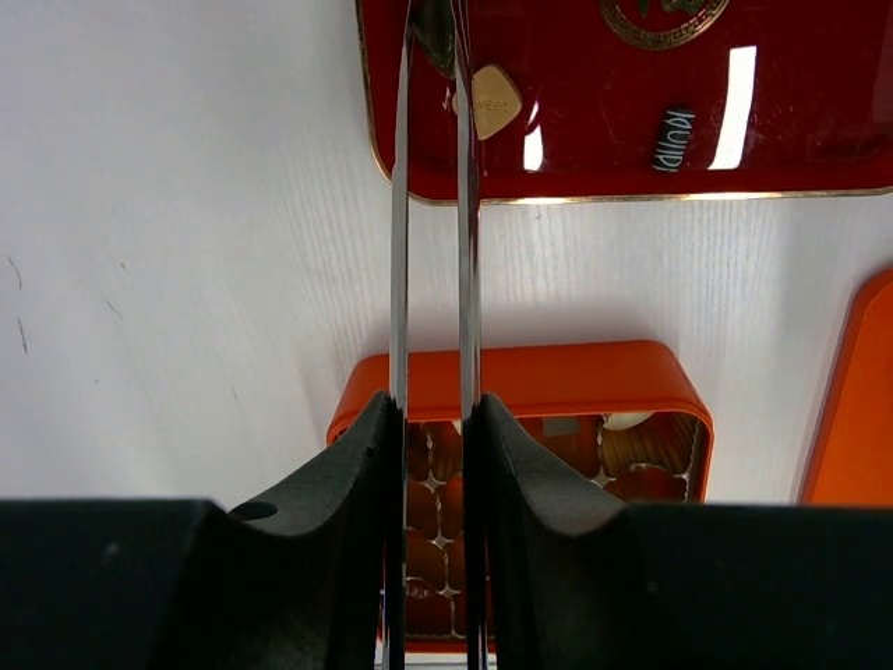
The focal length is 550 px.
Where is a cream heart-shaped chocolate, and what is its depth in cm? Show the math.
Location: (493, 98)
Opposite edges: (494, 64), (500, 130)
Size in the image = sqrt((500 - 494)^2 + (130 - 64)^2) = 66 px
Actual size ≈ 2.6 cm
Depth = focal length * actual size / size in the image = 550 * 2.6 / 66 = 21.7 cm
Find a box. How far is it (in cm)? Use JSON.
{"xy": [516, 377], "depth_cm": 27.1}
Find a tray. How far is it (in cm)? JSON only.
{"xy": [782, 140], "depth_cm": 23.6}
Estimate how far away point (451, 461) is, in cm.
28.6
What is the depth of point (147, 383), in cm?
32.7
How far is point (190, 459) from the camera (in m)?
0.355
